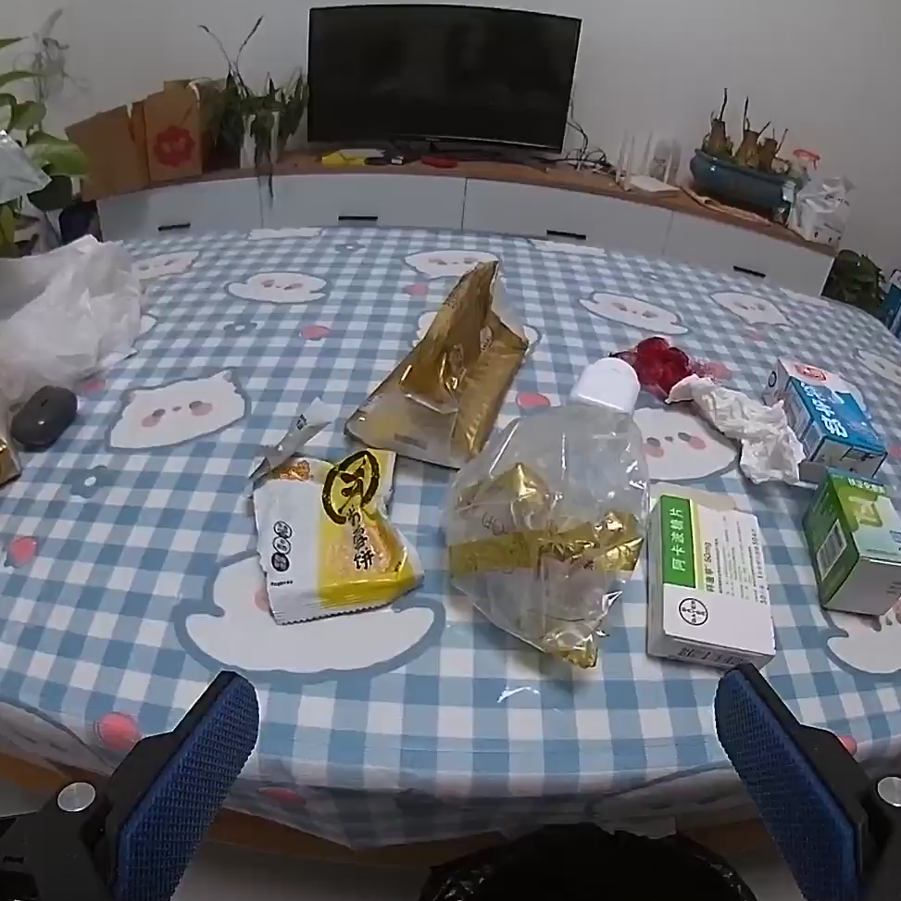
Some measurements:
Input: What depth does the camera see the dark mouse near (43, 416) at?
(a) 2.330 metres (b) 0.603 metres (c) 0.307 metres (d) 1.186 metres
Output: (c) 0.307 metres
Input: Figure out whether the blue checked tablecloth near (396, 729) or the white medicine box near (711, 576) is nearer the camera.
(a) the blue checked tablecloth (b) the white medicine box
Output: (a) the blue checked tablecloth
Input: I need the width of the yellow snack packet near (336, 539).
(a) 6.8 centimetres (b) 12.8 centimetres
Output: (a) 6.8 centimetres
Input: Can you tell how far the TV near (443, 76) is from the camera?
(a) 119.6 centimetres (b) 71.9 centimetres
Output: (a) 119.6 centimetres
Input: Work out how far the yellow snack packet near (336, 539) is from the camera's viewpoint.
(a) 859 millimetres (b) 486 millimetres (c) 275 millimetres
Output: (c) 275 millimetres
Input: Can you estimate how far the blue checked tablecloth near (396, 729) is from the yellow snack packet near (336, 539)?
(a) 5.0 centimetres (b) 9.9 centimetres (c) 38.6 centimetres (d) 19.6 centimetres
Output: (b) 9.9 centimetres
